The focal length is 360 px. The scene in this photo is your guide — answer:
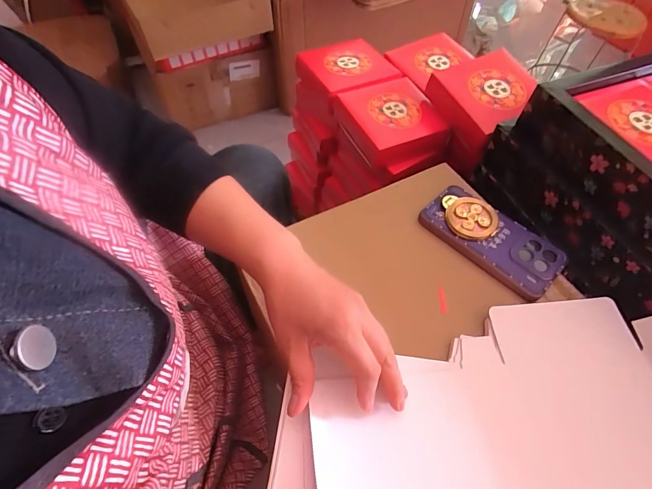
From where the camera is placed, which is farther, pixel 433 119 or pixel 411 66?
pixel 411 66

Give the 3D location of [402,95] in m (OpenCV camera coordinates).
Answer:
(0.117, -0.229, 0.550)

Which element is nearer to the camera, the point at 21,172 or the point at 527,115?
the point at 21,172

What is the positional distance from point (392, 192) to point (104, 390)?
1.206 feet

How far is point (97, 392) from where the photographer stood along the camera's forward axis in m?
0.15

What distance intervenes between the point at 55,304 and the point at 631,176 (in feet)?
1.50

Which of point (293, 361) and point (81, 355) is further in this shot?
point (293, 361)

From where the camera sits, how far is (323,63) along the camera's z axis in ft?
1.96

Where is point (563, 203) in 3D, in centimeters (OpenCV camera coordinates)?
(26.6, -4.6, 40.3)

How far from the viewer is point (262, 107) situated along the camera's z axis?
3.840 ft

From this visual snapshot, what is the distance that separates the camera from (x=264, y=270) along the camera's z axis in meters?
0.28

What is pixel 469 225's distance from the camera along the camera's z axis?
404mm

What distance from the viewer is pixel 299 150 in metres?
0.73

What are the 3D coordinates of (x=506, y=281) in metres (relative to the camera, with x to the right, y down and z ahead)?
(0.189, 0.039, 0.375)

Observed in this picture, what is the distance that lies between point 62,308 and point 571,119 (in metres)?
0.47

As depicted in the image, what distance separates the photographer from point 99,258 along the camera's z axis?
0.534 feet

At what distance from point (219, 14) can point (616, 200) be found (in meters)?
0.96

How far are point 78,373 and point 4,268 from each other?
4.9cm

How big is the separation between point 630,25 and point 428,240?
56.07 inches

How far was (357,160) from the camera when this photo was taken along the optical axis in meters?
0.58

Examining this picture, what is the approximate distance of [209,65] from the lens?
98.4cm

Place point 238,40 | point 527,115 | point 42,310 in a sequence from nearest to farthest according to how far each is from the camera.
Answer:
point 42,310 < point 527,115 < point 238,40

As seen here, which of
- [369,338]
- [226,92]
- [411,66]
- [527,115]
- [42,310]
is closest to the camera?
[42,310]
